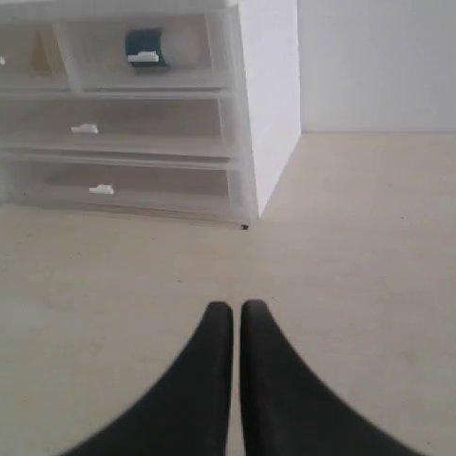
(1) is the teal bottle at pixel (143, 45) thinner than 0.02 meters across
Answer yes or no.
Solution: No.
